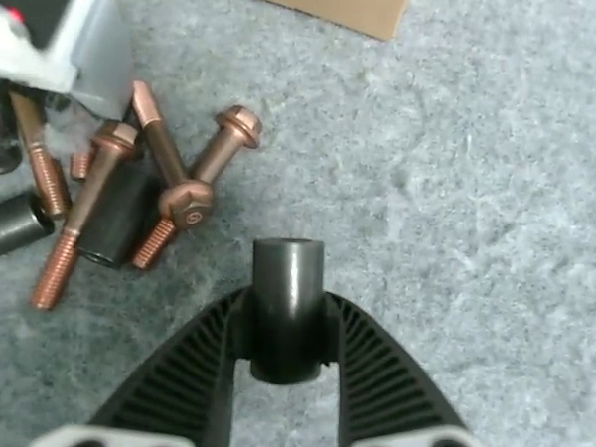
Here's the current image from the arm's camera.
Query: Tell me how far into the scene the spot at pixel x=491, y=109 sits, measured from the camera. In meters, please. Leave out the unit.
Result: 0.204
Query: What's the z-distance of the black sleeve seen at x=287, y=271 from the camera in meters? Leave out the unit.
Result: 0.118
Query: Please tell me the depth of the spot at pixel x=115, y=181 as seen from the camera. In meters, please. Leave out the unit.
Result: 0.172
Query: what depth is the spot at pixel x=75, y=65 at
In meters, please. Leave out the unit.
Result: 0.127
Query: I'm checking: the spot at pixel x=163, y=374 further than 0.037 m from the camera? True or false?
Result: true
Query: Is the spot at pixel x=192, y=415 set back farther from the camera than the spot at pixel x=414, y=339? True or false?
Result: false
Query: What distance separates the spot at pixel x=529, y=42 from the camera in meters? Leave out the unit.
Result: 0.220
